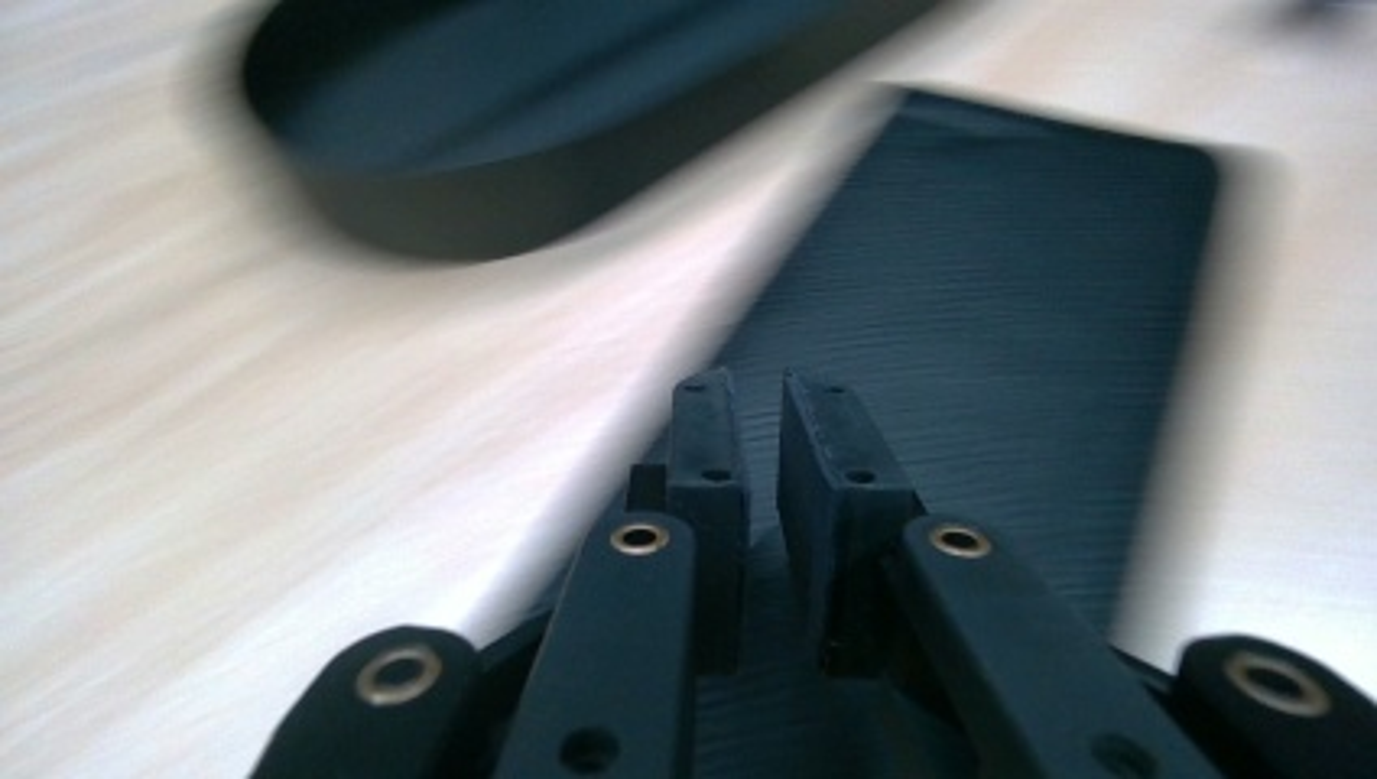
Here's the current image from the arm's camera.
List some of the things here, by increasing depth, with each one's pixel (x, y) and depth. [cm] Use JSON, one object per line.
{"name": "black rectangular mat", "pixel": [1008, 296], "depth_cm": 16.9}
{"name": "black oval tray", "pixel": [433, 128], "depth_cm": 23.1}

